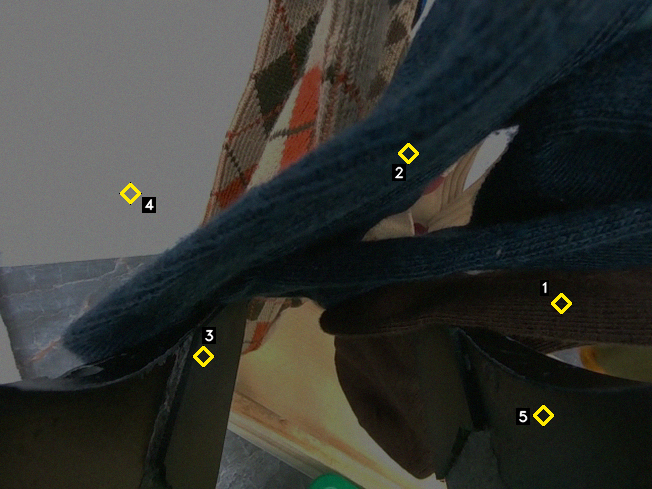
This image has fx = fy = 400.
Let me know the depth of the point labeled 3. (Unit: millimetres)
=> 101 mm.
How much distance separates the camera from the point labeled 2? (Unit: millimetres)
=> 71 mm.
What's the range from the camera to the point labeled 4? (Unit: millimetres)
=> 442 mm.
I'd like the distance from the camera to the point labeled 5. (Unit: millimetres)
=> 56 mm.
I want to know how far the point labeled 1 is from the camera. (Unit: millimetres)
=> 88 mm.
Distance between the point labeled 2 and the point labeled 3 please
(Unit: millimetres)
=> 71 mm.
